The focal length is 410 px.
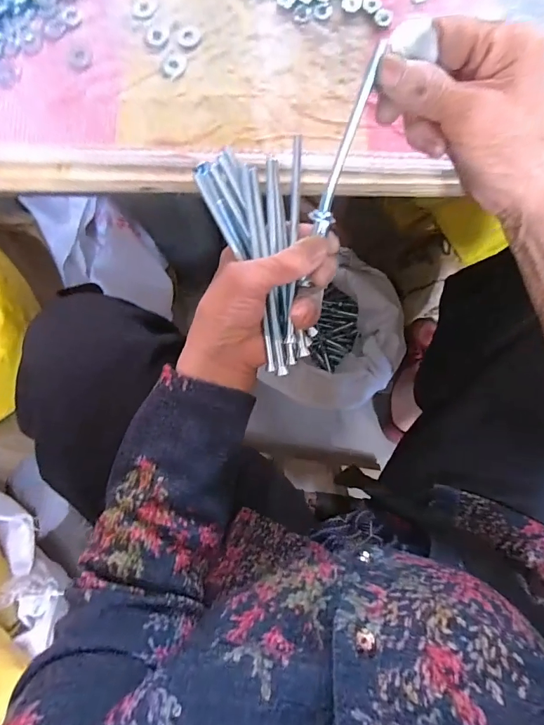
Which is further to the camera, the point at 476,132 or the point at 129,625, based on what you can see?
the point at 129,625

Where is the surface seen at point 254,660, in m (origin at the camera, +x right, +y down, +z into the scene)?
(-0.009, 0.153, 0.214)

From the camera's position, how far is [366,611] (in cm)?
23.6

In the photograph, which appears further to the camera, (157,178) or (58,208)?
(58,208)

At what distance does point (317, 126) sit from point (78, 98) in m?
0.195

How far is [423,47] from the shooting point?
23.5cm

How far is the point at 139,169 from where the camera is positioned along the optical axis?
0.328 metres

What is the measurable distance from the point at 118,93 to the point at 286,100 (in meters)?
0.137

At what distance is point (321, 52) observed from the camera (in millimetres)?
339

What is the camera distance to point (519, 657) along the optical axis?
0.684 feet

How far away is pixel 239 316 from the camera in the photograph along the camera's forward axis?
11.09 inches

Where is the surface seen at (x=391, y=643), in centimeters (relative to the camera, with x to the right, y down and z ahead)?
(6.4, 15.0, 22.3)

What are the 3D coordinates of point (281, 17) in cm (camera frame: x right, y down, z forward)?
(0.8, -28.7, 34.1)

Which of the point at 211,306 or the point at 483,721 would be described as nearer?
the point at 483,721

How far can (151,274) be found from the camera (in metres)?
0.620

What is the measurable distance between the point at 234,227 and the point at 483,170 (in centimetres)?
15.8

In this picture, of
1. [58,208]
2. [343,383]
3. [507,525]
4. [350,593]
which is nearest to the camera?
[350,593]

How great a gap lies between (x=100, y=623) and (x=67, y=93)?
0.398 meters

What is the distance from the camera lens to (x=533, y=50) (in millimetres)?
210

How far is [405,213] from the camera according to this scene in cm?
77.5

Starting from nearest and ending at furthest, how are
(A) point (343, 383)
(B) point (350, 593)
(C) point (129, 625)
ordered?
1. (B) point (350, 593)
2. (C) point (129, 625)
3. (A) point (343, 383)

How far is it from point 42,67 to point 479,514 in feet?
1.769
